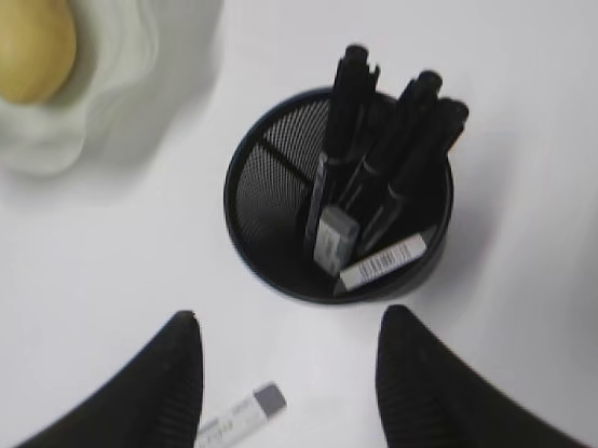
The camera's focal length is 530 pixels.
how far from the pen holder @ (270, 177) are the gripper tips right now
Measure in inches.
~4 inches
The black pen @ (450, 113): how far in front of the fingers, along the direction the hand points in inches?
~2 inches
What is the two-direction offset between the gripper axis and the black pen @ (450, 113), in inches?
right 2 inches; up 2 inches
